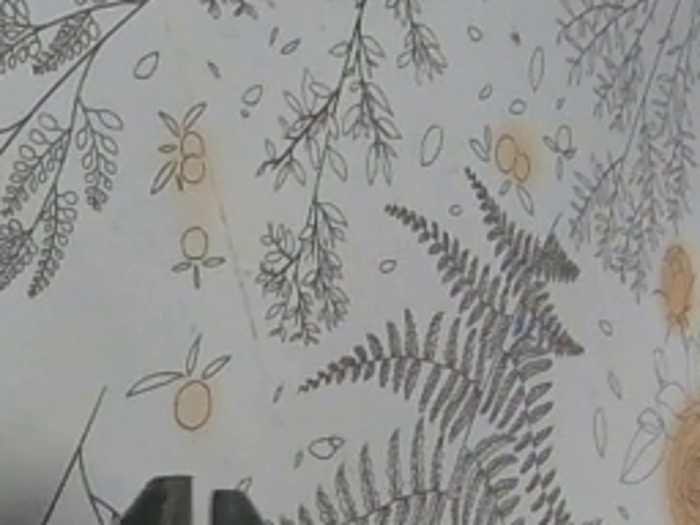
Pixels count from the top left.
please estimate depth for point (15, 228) 15.9 centimetres
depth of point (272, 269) 19.7 centimetres
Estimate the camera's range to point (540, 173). 26.3 centimetres
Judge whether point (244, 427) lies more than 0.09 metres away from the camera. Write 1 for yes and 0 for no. 1
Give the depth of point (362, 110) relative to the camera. 21.8 centimetres
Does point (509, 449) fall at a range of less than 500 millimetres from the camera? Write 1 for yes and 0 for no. 1
